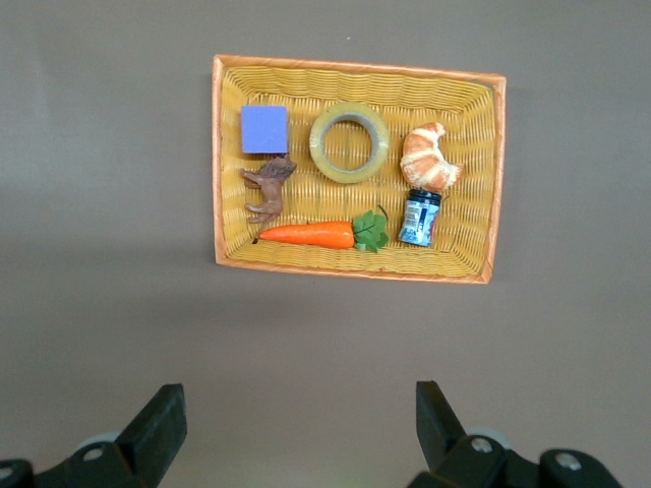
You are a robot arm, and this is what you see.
A straight line from the point at (140,116) to the basket @ (357,68) would be 0.331 m long.
Seen from the camera, the point at (429,163) lies at a depth of 0.552 m.
The point at (547,236) has a depth from the camera of 0.615 m.
Checking the basket @ (357,68) against the point at (177,159), the farther from the camera turns out to be the point at (177,159).
The scene depth at the point at (189,176) is 0.601 m.
